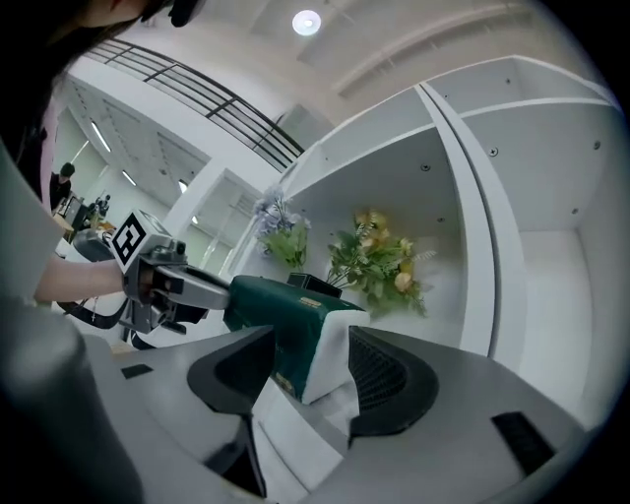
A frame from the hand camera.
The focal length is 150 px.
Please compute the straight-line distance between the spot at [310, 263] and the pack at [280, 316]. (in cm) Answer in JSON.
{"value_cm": 37.3}
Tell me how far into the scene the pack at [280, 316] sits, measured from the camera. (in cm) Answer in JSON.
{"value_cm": 10.5}
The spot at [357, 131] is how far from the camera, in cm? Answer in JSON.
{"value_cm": 42.0}
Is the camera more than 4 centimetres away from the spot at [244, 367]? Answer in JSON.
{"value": true}
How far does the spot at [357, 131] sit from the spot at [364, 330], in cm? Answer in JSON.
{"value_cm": 58.4}
